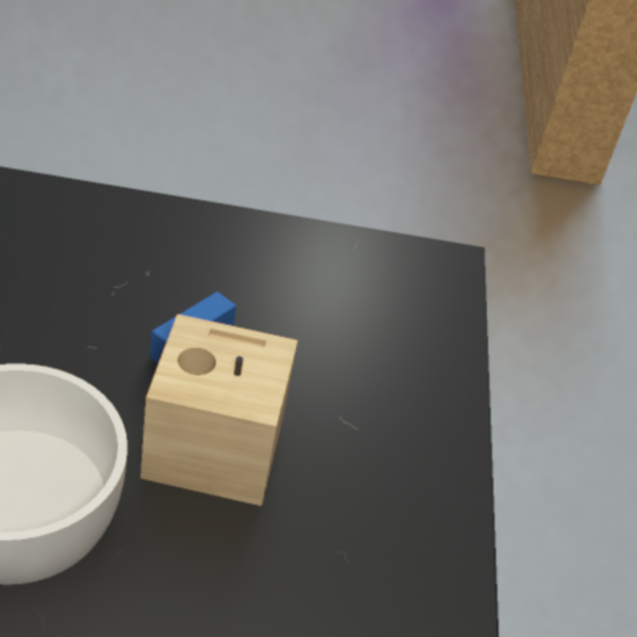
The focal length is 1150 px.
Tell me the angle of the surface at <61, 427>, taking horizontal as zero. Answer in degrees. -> 75
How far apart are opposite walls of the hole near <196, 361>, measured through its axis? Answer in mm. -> 22
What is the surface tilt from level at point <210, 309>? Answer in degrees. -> 1
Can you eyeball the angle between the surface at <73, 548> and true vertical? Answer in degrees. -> 8
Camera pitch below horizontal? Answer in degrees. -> 42
